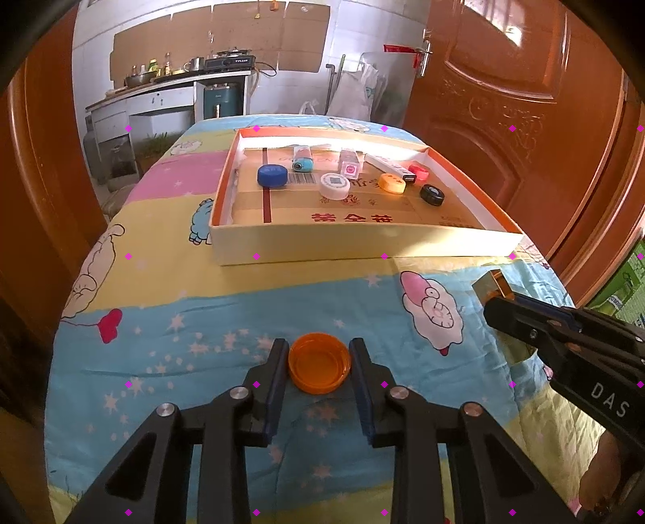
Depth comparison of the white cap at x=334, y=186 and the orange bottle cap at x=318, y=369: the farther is the white cap.
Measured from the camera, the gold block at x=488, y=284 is 12.6 cm away.
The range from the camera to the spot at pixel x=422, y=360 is 13.3 cm.
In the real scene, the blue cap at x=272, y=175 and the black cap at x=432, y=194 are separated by 17.6 cm, point to point.
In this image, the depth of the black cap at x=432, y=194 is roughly 24.8 cm.
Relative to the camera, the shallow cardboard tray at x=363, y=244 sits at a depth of 16.9 cm.
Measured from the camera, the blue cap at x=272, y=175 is 21.4 cm away.
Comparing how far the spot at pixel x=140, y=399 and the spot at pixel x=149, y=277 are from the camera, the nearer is the spot at pixel x=140, y=399.
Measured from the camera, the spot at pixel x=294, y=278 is 16.1 cm away.
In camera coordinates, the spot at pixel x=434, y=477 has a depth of 4.2 cm.
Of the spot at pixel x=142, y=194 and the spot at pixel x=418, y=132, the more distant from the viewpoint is the spot at pixel x=418, y=132.
